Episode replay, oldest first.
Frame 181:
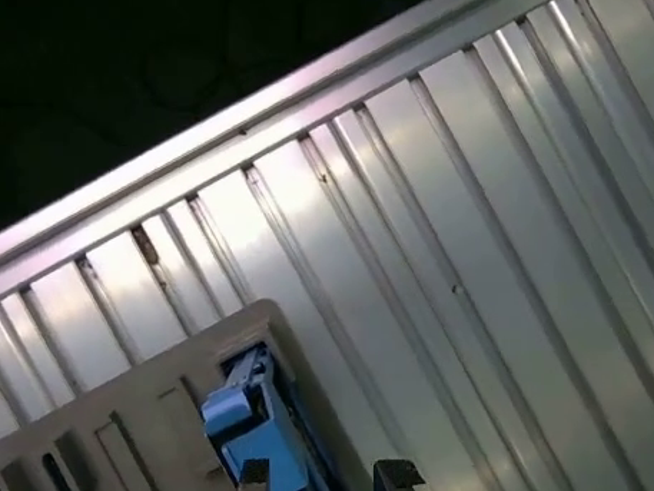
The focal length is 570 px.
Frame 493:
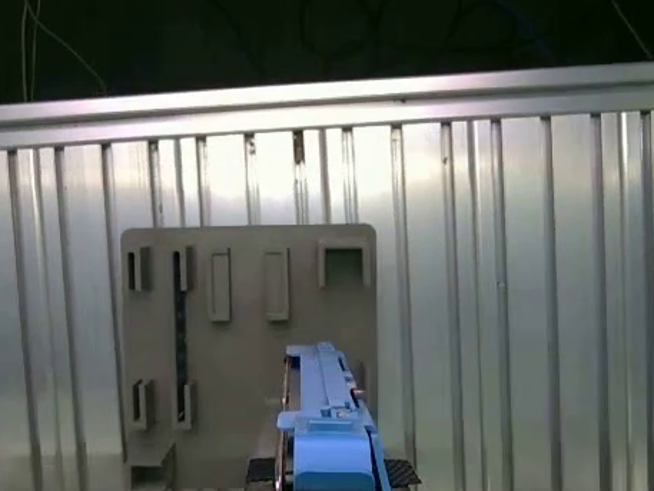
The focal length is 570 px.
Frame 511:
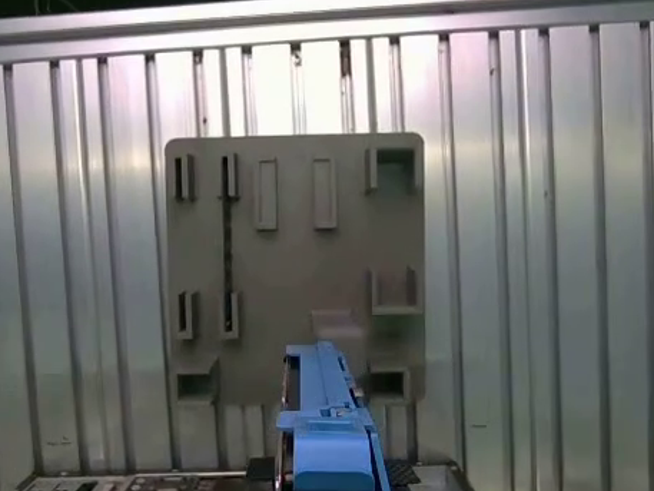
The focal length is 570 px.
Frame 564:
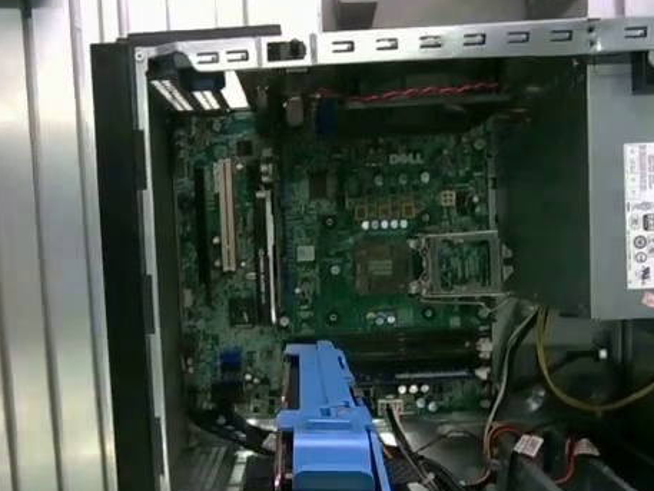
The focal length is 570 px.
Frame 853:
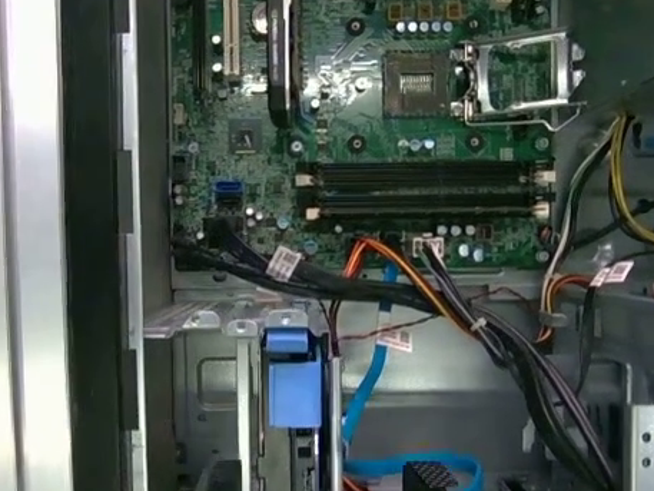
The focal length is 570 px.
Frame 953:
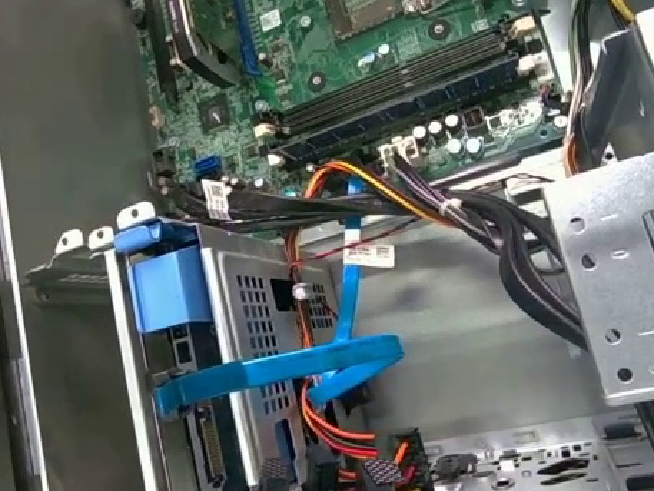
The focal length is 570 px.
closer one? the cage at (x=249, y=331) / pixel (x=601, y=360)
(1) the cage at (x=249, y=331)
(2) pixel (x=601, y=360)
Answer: 2
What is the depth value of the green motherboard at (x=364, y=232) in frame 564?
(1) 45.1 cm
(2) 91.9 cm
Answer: 1
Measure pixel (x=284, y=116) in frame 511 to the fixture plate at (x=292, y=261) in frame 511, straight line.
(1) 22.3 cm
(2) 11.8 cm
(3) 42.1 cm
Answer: 2
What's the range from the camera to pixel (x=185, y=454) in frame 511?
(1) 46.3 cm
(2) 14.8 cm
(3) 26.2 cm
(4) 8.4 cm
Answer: 1
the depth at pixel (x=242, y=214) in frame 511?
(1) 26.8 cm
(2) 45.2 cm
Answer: 2
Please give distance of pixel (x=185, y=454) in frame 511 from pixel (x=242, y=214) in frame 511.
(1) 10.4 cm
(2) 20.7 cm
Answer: 2
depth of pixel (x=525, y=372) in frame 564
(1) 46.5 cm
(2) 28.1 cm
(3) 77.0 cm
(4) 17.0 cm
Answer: 1
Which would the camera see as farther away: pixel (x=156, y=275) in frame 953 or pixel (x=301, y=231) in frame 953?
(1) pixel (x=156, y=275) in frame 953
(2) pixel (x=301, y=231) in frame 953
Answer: 2
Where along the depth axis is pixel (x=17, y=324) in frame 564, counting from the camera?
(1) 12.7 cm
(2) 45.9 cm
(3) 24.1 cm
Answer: 2
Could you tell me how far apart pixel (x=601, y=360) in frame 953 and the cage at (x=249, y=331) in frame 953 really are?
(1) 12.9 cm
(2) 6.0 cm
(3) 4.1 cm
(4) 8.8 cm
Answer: 1
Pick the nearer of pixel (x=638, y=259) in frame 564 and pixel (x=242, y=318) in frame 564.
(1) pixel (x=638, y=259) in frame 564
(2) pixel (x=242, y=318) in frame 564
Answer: 1
